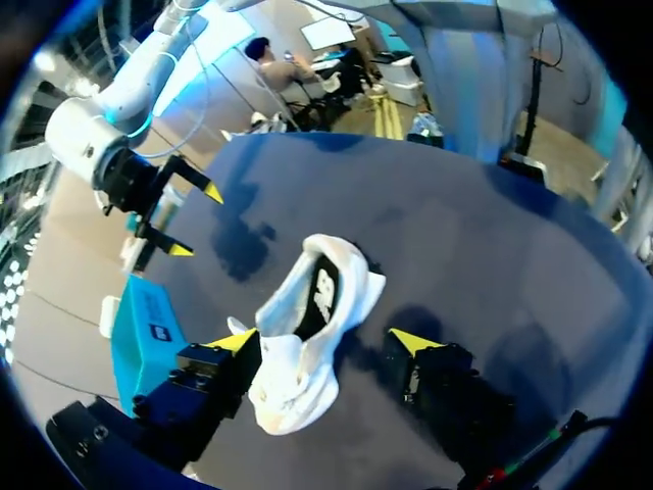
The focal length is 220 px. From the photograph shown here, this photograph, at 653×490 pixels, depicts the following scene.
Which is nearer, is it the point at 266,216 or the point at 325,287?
the point at 325,287

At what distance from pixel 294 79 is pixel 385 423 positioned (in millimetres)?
2000

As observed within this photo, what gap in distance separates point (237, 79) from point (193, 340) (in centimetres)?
203.8

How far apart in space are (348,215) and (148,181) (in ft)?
1.05

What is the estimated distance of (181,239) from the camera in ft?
2.10

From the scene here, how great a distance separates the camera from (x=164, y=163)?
21.8 cm

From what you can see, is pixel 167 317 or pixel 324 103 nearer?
pixel 167 317

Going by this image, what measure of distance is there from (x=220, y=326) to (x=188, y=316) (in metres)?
0.15

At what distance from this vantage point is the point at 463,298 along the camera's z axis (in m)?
0.23

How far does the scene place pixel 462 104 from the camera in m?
0.42

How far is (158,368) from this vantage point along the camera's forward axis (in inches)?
11.25

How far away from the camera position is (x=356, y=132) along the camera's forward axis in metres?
1.68

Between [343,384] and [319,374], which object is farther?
[343,384]

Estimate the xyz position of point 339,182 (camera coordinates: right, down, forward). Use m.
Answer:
(0.028, -0.134, 0.409)

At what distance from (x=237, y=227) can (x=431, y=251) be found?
16.87 inches

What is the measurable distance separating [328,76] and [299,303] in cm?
210.1

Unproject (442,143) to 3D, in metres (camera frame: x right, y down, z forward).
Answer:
(0.573, -0.521, 0.848)

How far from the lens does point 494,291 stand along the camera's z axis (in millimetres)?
216

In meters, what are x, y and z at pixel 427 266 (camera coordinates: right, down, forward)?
(0.141, 0.023, 0.274)

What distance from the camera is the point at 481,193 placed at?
0.27 meters

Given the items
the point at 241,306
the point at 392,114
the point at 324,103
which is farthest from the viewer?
the point at 324,103

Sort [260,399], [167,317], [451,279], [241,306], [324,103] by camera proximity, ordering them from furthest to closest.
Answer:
1. [324,103]
2. [167,317]
3. [241,306]
4. [451,279]
5. [260,399]

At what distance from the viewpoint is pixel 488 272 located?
230 mm
